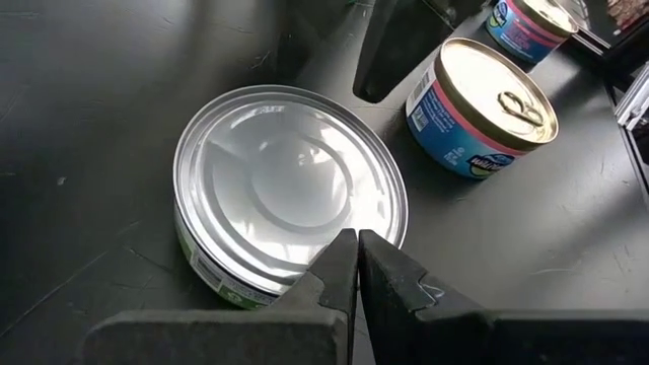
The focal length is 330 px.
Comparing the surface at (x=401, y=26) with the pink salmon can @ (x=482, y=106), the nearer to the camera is the surface at (x=401, y=26).
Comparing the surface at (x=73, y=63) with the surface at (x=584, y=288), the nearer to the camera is the surface at (x=73, y=63).
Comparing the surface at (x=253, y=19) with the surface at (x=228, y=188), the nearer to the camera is the surface at (x=228, y=188).
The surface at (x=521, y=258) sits 7.3 inches from the camera.
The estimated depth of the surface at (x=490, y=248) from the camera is 7.0 inches.
